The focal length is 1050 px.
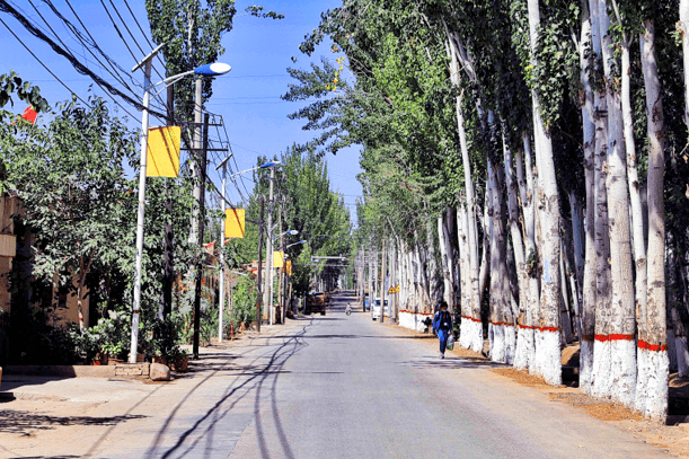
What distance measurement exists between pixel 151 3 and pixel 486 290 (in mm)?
21656

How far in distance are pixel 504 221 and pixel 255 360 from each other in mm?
11684

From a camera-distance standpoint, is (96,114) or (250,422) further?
(96,114)

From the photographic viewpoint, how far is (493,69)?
1121 inches

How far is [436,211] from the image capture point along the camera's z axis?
51310 millimetres

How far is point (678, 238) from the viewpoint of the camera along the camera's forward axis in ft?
99.6

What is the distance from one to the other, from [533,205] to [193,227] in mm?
10526

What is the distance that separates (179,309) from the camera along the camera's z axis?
94.1ft

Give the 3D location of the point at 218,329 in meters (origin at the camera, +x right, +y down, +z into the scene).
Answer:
(-6.14, 4.89, 51.07)

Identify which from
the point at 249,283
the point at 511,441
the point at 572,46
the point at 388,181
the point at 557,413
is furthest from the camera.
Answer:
the point at 249,283

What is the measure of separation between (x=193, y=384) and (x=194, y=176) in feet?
29.0

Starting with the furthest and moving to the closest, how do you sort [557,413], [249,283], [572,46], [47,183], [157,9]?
[249,283] → [157,9] → [47,183] → [572,46] → [557,413]

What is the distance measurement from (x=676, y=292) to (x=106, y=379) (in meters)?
15.8

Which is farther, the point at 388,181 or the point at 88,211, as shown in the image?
the point at 388,181

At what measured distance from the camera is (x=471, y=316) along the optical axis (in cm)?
4471

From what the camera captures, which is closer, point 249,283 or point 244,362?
point 244,362

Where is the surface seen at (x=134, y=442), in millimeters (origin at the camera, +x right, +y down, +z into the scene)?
(-2873, 2922, 14379)

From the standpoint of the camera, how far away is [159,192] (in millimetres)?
28086

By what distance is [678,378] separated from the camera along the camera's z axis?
28853 millimetres

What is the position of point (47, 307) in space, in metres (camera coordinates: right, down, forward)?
(-7.75, 2.04, 27.54)

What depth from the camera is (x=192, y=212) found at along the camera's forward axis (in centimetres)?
2903

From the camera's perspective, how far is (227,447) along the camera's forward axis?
13812 mm

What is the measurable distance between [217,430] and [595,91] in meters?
10.1
